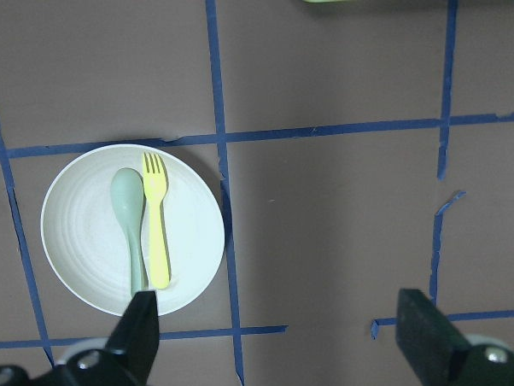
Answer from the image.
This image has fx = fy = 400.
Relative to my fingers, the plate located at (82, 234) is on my left.
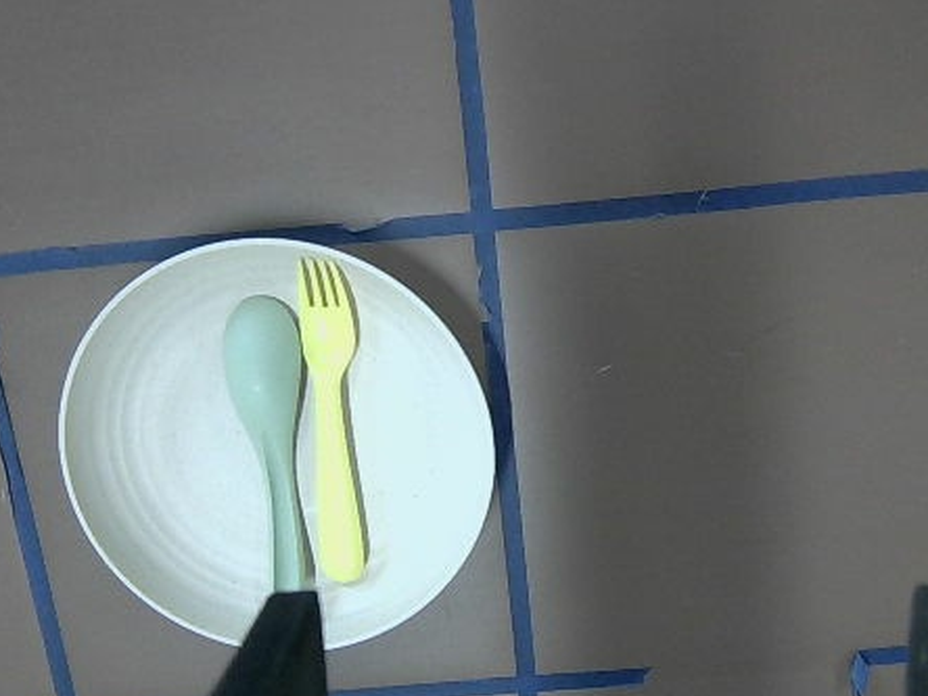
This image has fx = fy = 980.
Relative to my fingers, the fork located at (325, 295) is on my left.
